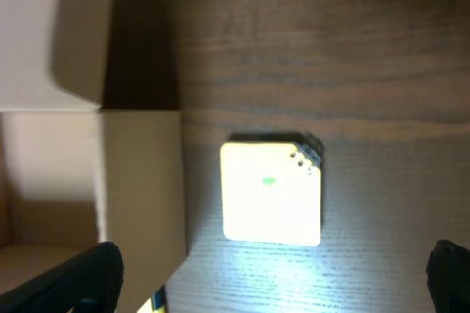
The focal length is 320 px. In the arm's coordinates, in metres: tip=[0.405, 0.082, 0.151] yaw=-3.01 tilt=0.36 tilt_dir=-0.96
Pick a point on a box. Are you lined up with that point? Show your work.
Box: at (71, 160)
Spot straight below the gripper: (306, 174)
Gap right in the picture ≈ -0.217 m
Gap up in the picture ≈ 0.001 m
Picture right, in the arm's axes = (cos(yaw), sin(yaw)) = (cos(-3.01), sin(-3.01)) = (-0.991, -0.131)
Picture up, in the arm's axes = (-sin(yaw), cos(yaw)) = (0.131, -0.991)
Move = gap right · picture right + gap up · picture up = -0.217 · (-0.991, -0.131) + 0.001 · (0.131, -0.991) = (0.215, 0.027) m
Goal = tip + move = (0.405, 0.082) + (0.215, 0.027) = (0.620, 0.109) m
Distance to move = √(0.215² + 0.027²) = 0.217 m
Lined up (within 0.02 m)? 0.217 ≥ 0.02, so no
